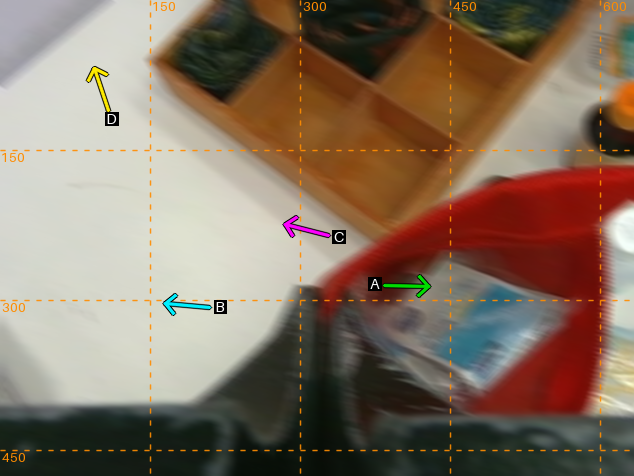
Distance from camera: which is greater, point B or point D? point D
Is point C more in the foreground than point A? no
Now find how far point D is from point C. approx. 0.255 m
